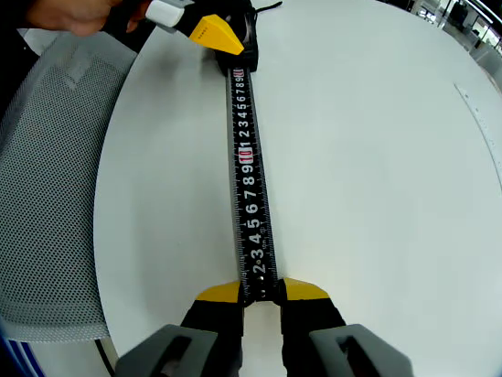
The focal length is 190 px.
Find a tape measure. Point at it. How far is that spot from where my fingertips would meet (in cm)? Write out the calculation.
Where the fingertips would meet: pixel (270, 278), depth ≈ 12.5 cm
Tape measure: pixel (252, 223), depth ≈ 12.4 cm
Forward = object depth - fingertip depth = 12.4 - 12.5 = -0.1 cm
Right of the fingertips ≈ -1.2 cm
Down from the fingertips ≈ -4.0 cm
Total distance = sqrt(forward^2 + right^2 + down^2) = sqrt((-0.1)^2 + (-1.2)^2 + (-4.0)^2) = 4.2 cm
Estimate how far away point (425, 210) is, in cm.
13.2
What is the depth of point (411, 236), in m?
0.127
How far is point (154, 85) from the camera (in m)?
0.191
